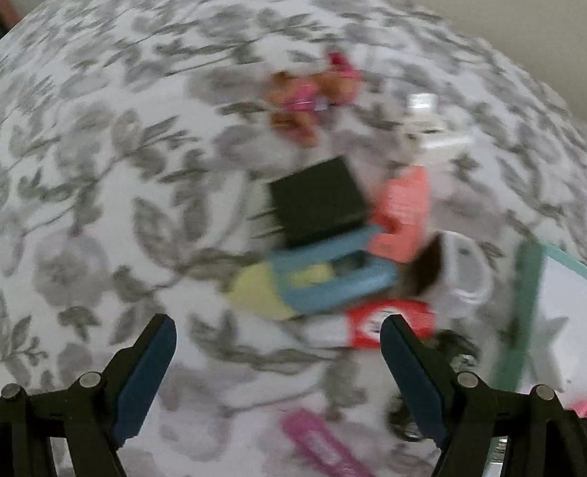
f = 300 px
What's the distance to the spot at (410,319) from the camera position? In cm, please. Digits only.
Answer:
15.9
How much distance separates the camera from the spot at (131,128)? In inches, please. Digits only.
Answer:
8.1
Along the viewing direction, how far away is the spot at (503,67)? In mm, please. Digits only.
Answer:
270
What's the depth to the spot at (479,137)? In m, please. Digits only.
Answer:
0.225
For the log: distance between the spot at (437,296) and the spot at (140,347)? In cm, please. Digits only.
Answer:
14.5
